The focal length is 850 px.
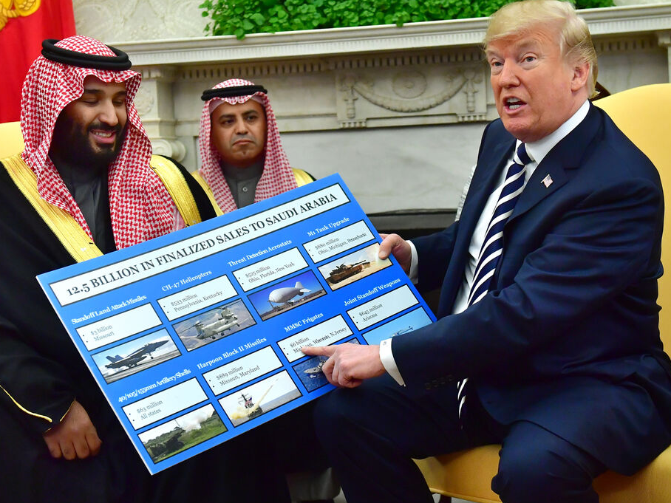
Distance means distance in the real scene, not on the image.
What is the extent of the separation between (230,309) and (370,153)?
2631mm

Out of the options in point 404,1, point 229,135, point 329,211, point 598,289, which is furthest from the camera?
point 404,1

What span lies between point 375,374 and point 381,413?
15cm

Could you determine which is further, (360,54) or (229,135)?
(360,54)

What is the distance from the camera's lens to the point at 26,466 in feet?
6.90

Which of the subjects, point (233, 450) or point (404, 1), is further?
point (404, 1)

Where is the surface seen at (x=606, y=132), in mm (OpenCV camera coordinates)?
(694, -305, 2160)

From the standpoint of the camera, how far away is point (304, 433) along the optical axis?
95.9 inches

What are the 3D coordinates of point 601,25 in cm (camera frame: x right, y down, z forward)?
(130, -111, 413)

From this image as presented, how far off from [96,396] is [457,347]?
1.04 meters

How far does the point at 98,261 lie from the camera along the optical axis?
2.11 m

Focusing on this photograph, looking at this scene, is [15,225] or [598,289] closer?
[598,289]

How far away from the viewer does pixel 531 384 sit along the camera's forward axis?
2.05 metres

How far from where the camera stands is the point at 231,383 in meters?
2.06

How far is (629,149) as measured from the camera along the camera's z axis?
213cm

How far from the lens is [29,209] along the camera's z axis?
2.48m

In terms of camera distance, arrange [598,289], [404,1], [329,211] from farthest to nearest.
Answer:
[404,1] → [329,211] → [598,289]

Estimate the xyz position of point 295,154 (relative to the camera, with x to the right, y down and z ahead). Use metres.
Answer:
(-0.23, -0.54, 4.74)

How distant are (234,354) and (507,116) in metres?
0.91

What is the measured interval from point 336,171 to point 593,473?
3.13 m

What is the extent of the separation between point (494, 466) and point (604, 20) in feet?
9.26

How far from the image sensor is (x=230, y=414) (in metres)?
2.02

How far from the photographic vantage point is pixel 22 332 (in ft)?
7.66
